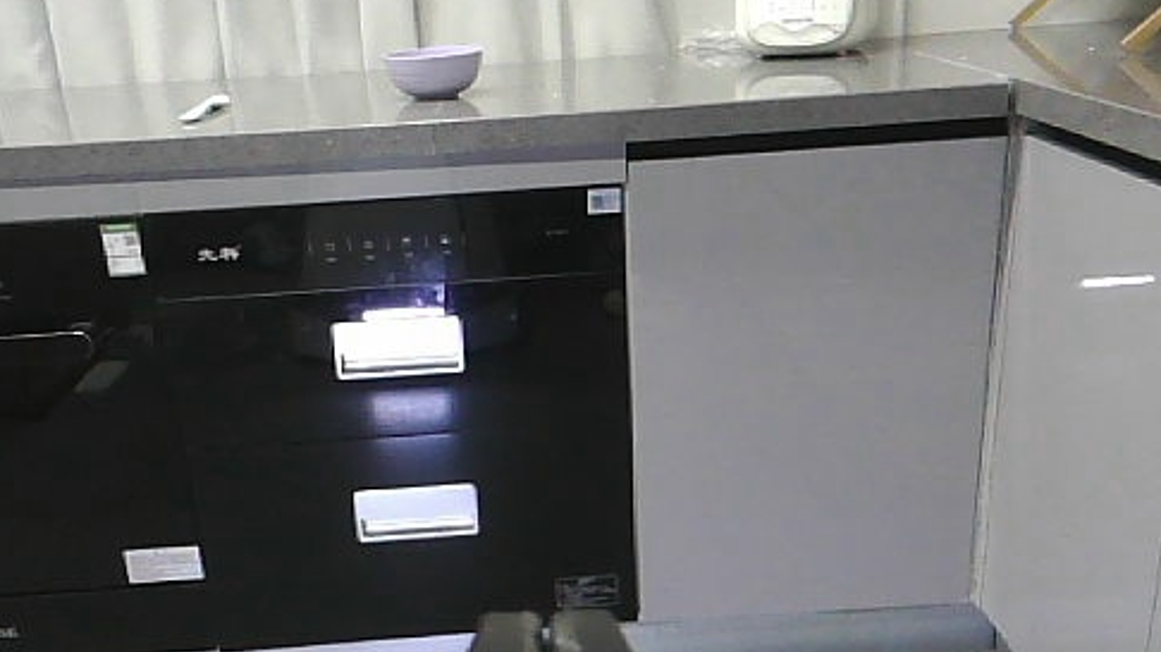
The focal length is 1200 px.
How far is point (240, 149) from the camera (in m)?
1.40
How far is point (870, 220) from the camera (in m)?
1.47
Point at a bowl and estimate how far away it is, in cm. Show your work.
Position in the image: (431, 72)
Opposite edges: (390, 72), (476, 72)
Size in pixels = 476 - 390 = 86 px
True size: about 11.0 cm
Depth = focal length * true size / size in pixels = 1200 * 11.0 / 86 = 153.5 cm
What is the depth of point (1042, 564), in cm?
144.4
